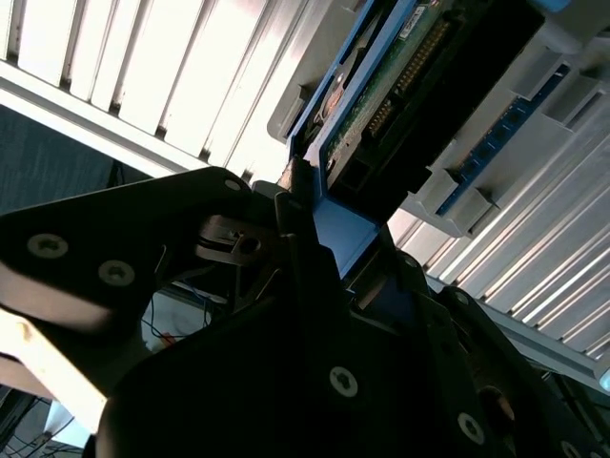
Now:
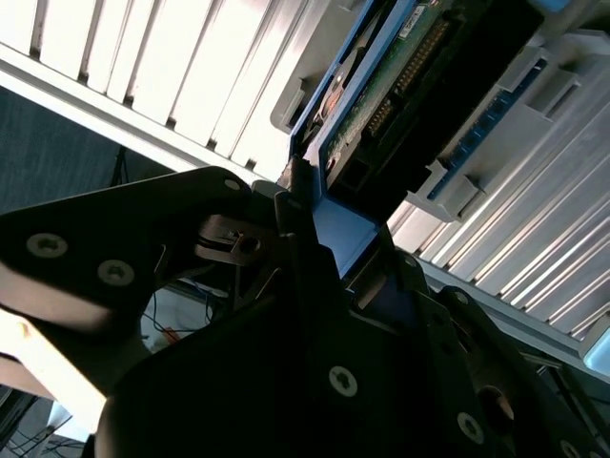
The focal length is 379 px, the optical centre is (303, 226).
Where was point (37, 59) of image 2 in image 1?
[15, 64]
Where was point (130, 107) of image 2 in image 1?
[116, 115]
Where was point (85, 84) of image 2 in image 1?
[67, 91]
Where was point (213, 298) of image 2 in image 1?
[212, 304]
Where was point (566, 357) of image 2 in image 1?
[580, 376]
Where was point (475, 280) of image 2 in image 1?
[484, 296]
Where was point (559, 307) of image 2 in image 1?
[573, 325]
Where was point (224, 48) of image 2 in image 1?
[217, 52]
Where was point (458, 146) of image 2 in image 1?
[470, 157]
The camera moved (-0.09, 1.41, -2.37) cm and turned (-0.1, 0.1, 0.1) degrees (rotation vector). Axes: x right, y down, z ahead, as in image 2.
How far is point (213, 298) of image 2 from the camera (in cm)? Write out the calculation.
In image 1: (212, 304)
Lens distortion: small
Corrected for the turn = (212, 304) rotated by (0.1, -0.1, -0.1) degrees = (211, 304)
Shift in y = 304 − 298 = 6 px, too small to triangulate
Depth by eye ≈ 123.9 cm
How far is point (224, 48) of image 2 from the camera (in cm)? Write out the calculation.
In image 1: (217, 52)
Lens distortion: small
Corrected for the turn = (217, 52) rotated by (0.1, -0.1, -0.1) degrees = (216, 51)
Shift in x = 216 − 224 = -8 px, too small to triangulate
Depth by eye ≈ 30.6 cm
